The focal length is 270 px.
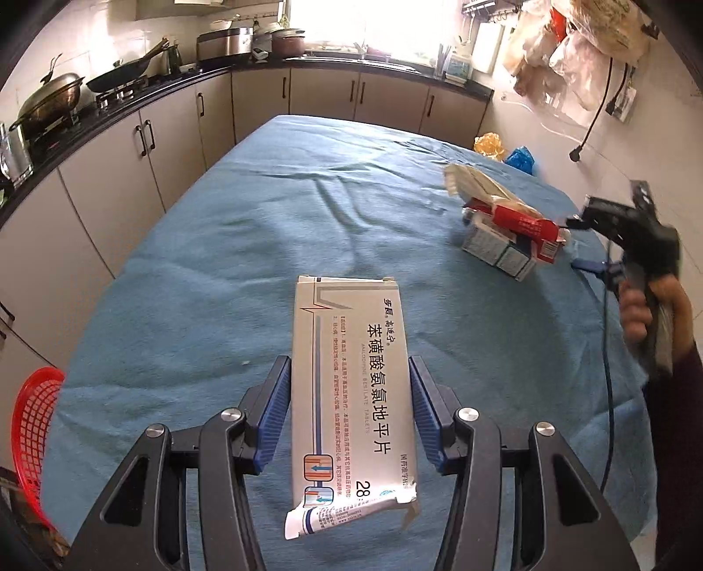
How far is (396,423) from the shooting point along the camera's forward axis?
0.327 ft

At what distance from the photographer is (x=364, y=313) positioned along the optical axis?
0.399 ft

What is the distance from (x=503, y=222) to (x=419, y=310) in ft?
0.411

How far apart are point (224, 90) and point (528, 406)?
1668 millimetres

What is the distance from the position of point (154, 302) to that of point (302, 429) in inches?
6.17

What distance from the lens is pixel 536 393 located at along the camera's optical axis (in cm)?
16.7

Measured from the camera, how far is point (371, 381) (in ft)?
0.353

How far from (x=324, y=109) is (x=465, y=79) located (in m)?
0.978

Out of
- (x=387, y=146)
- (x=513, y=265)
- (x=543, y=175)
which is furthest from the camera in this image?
(x=543, y=175)

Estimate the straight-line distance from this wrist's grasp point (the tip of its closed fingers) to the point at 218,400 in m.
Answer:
0.085

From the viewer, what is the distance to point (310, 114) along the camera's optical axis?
4.062 feet

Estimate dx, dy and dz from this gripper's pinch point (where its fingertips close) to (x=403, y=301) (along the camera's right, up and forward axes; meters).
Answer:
(0.042, 0.028, 0.075)

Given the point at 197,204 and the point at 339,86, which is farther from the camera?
the point at 339,86

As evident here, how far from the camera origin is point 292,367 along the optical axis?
0.362ft

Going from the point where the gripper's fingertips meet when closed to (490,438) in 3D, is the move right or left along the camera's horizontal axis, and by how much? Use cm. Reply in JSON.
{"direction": "right", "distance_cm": 4.1}

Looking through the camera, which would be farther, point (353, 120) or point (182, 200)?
point (353, 120)

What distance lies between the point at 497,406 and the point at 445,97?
58.71 inches

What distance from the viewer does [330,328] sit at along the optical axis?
118 millimetres

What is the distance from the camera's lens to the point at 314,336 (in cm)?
11.7

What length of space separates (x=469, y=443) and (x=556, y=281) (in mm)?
294

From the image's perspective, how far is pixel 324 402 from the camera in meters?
0.103

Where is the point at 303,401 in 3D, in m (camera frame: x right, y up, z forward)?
(-0.019, -0.044, 0.103)

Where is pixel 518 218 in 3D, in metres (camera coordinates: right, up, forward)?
(0.160, 0.070, 0.213)

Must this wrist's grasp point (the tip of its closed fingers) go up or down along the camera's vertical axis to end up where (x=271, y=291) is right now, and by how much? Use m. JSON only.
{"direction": "up", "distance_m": 0.035}

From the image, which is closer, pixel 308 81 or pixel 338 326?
pixel 338 326

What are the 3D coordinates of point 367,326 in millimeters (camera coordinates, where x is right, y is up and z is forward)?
(8, -15, 119)

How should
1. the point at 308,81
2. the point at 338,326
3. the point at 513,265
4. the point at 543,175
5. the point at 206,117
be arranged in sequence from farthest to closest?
the point at 308,81
the point at 206,117
the point at 543,175
the point at 513,265
the point at 338,326
